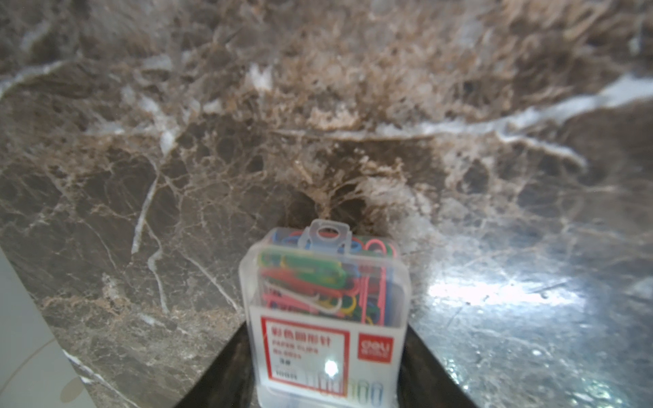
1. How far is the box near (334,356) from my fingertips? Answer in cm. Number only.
2.5
